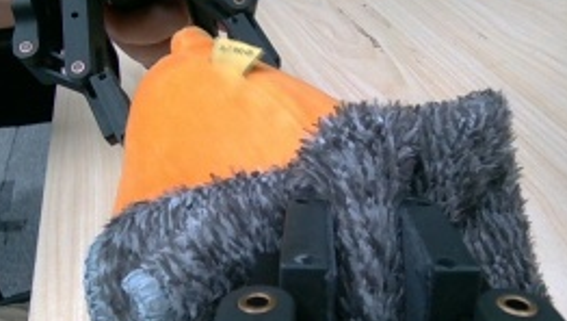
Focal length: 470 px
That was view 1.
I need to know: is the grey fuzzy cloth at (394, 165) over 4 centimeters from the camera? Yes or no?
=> yes
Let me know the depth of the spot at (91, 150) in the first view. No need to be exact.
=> 34 centimeters
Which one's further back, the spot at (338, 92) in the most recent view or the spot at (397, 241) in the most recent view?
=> the spot at (338, 92) in the most recent view
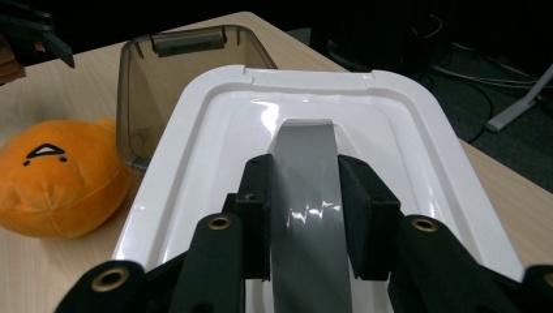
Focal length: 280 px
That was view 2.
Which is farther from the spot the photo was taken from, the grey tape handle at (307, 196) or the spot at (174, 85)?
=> the spot at (174, 85)
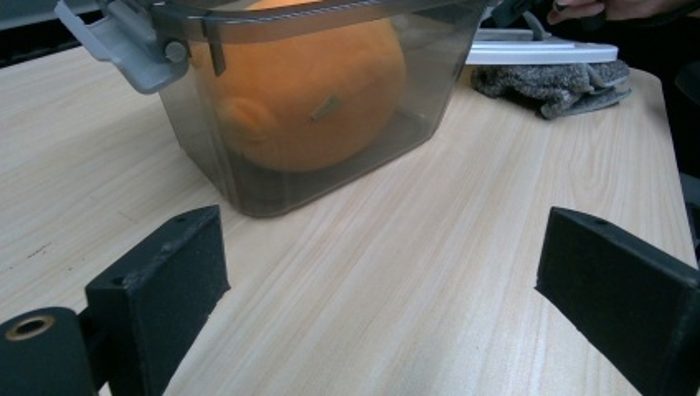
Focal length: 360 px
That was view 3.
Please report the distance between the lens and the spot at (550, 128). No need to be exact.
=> 35 centimeters
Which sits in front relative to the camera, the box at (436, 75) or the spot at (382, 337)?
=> the spot at (382, 337)
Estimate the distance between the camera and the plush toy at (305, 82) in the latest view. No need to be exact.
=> 18 centimeters
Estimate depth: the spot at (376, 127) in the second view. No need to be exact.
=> 19 centimeters
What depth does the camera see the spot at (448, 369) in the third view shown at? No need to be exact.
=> 17 centimeters
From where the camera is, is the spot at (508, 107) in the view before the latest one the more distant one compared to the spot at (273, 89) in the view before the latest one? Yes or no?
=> yes
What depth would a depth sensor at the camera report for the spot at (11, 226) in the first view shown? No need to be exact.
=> 130 centimeters
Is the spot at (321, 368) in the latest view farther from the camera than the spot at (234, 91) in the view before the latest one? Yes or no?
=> no
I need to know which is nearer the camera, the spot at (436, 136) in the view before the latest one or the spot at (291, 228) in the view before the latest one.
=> the spot at (291, 228) in the view before the latest one
